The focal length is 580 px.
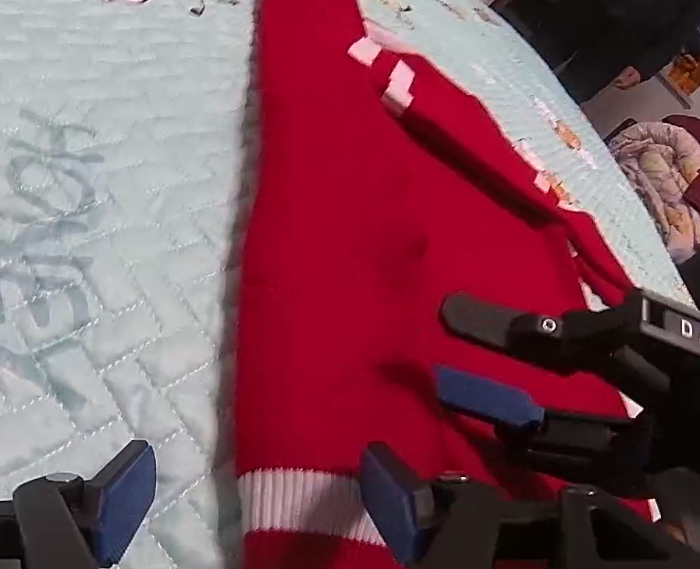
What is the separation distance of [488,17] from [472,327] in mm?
1432

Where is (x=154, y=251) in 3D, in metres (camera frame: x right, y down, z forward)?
(-0.071, -0.012, 0.202)

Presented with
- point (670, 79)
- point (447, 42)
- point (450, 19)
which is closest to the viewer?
point (447, 42)

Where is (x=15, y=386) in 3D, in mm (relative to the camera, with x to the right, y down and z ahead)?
(-90, 28, 137)

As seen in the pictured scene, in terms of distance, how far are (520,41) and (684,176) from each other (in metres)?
0.676

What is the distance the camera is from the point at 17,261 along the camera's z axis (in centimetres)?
16.0

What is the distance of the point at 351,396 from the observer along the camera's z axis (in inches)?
7.65

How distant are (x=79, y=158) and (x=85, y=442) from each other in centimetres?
11.6

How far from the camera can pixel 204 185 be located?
245mm

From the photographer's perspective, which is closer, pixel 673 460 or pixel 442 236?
pixel 673 460

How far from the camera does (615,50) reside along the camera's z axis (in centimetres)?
187.9

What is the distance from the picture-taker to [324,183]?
0.258 metres

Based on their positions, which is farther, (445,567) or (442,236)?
(442,236)

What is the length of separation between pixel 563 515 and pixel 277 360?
0.380 ft

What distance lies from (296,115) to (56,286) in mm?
165

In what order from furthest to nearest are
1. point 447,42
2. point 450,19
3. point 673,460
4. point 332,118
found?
point 450,19, point 447,42, point 332,118, point 673,460

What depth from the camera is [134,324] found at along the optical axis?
0.178 meters

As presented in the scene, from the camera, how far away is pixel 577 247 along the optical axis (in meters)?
0.534

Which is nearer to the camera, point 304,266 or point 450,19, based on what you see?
point 304,266

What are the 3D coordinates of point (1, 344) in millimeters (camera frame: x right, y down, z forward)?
(-97, 16, 141)

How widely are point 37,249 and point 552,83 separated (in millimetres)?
1438

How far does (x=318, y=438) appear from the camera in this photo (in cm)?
17.4

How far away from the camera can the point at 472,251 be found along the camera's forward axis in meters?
0.371
